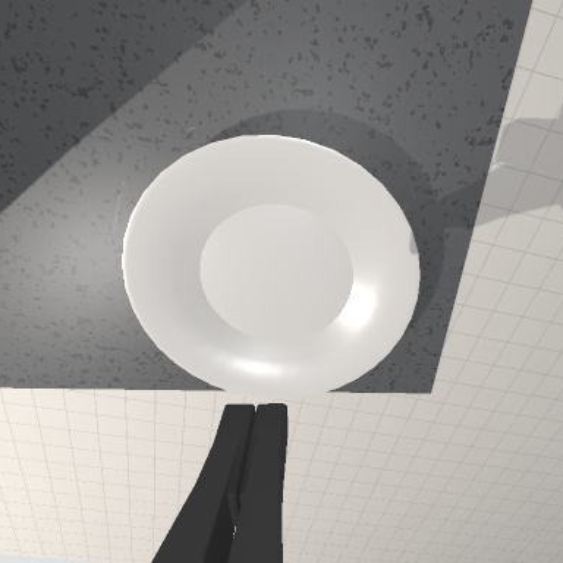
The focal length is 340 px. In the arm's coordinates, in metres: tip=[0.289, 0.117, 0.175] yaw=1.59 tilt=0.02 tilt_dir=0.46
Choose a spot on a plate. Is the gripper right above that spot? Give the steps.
Plate: at (270, 267)
Going straight down, the gripper lands at: (281, 285)
Gap right in the picture: about -0.006 m
Gap up in the picture: about 0.012 m
Picture right, in the arm's axes = (cos(yaw), sin(yaw)) = (cos(1.59), sin(1.59)) = (-0.019, 1.000)
Picture up, in the arm's axes = (-sin(yaw), cos(yaw)) = (-1.000, -0.019)
Move = gap right * picture right + gap up * picture up = -0.006 * (-0.019, 1.000) + 0.012 * (-1.000, -0.019) = (-0.012, -0.006) m
Target = tip + move = (0.289, 0.117) + (-0.012, -0.006) = (0.277, 0.111) m
Distance to move = sqrt((-0.012)^2 + (-0.006)^2) = 0.013 m
Lined up (within 0.02 m)? 0.013 < 0.02, so yes
